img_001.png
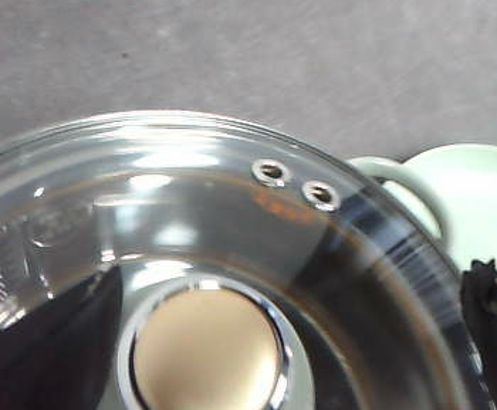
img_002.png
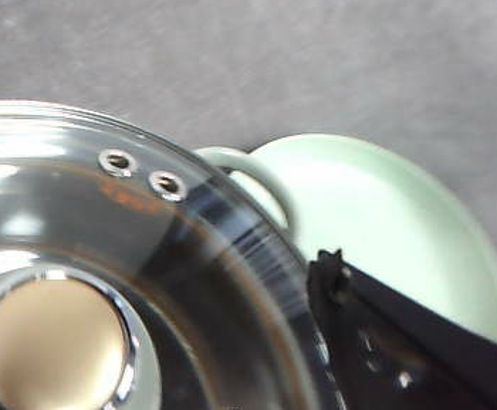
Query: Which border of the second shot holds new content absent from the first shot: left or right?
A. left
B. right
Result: B. right
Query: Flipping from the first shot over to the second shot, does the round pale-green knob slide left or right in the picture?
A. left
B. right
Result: A. left
